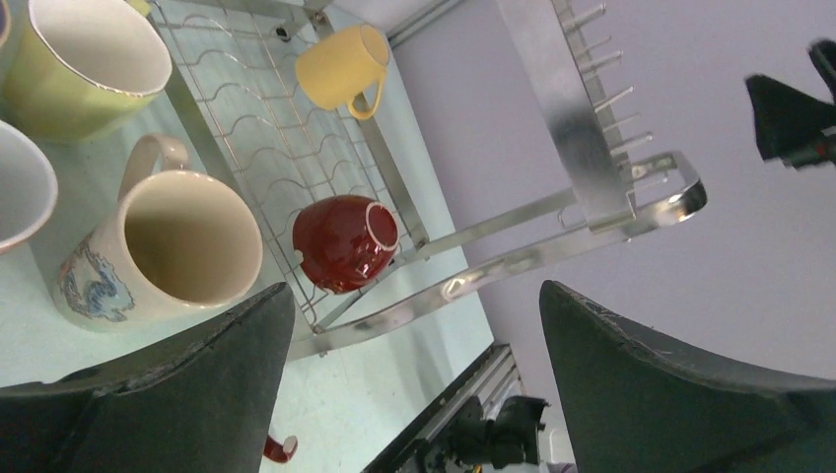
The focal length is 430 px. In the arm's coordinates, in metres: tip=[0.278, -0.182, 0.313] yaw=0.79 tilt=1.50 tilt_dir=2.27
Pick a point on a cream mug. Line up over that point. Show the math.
Cream mug: pixel (164, 263)
Going straight down, the gripper lands at: (82, 401)
Error right in the image ~ 0.010 m
Error up in the image ~ 0.110 m
Image right, in the arm's axes = (cos(yaw), sin(yaw)) = (cos(0.79), sin(0.79)) = (0.704, 0.710)
Image up, in the arm's axes = (-sin(yaw), cos(yaw)) = (-0.710, 0.704)
Move = error right * image right + error up * image up = 0.010 * (0.704, 0.710) + 0.110 * (-0.710, 0.704) = (-0.071, 0.085) m
Target = tip + move = (0.278, -0.182) + (-0.071, 0.085) = (0.207, -0.097) m
Length of the move = sqrt((-0.071)**2 + 0.085**2) = 0.111 m
Lined up already (within 0.02 m)? 0.111 >= 0.02, so no
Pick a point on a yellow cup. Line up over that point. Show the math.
Yellow cup: pixel (343, 63)
Going straight down, the gripper lands at: (82, 401)
Error right in the image ~ 0.092 m
Error up in the image ~ 0.398 m
Image right, in the arm's axes = (cos(yaw), sin(yaw)) = (cos(0.79), sin(0.79)) = (0.704, 0.710)
Image up, in the arm's axes = (-sin(yaw), cos(yaw)) = (-0.710, 0.704)
Move = error right * image right + error up * image up = 0.092 * (0.704, 0.710) + 0.398 * (-0.710, 0.704) = (-0.218, 0.346) m
Target = tip + move = (0.278, -0.182) + (-0.218, 0.346) = (0.060, 0.164) m
Length of the move = sqrt((-0.218)**2 + 0.346**2) = 0.409 m
Lined up already (within 0.02 m)? 0.409 >= 0.02, so no
